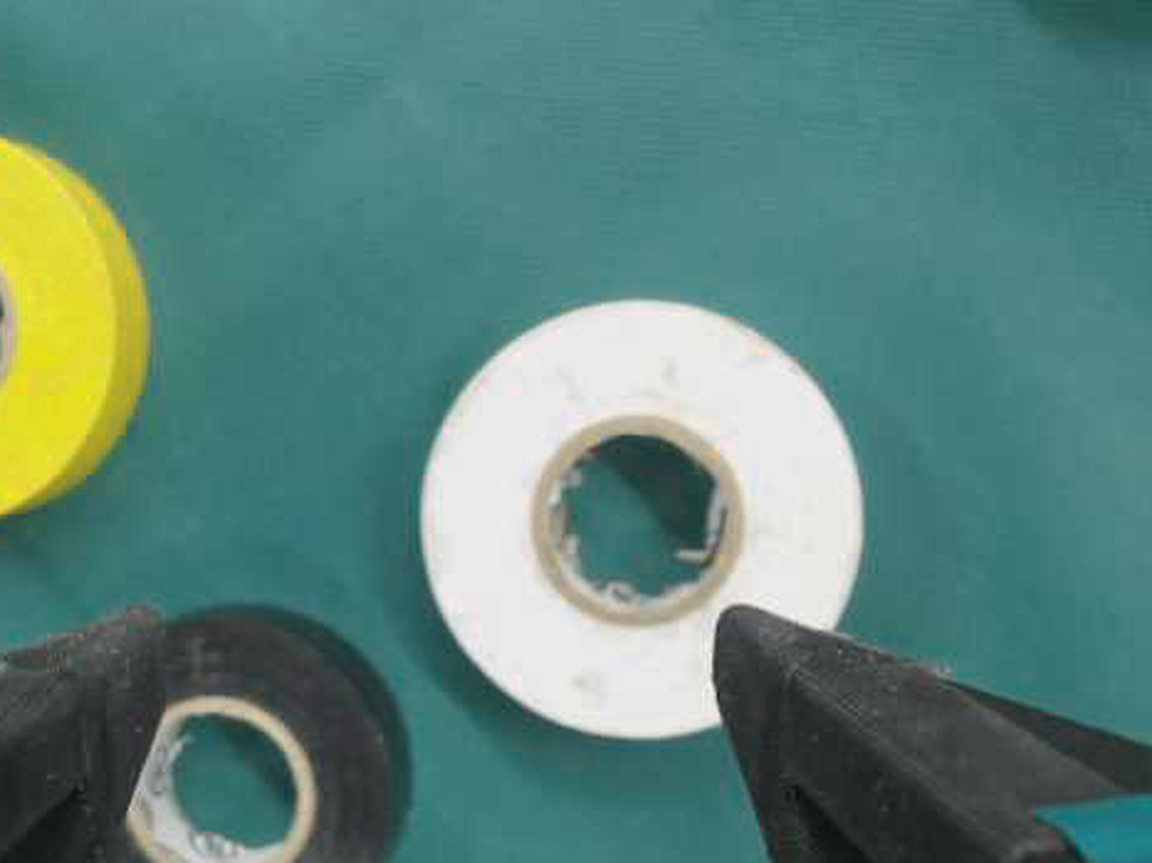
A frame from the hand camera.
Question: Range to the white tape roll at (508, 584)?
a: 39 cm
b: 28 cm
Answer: b

